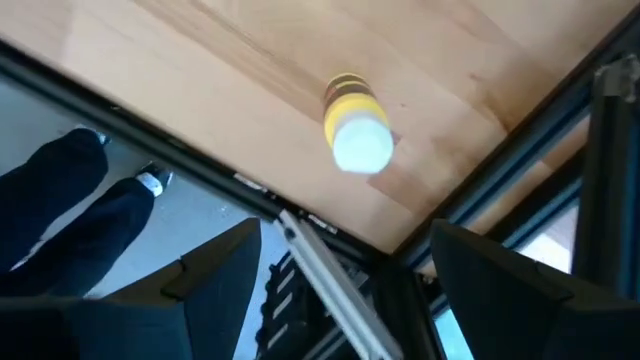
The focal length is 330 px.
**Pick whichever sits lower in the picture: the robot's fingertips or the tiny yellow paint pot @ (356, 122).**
the robot's fingertips

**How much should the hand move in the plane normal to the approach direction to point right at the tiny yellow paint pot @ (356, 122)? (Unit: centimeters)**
0.6 centimeters to the right; 2.9 centimeters up

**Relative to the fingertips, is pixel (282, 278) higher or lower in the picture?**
lower

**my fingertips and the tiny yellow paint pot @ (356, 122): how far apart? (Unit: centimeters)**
5.3 centimeters

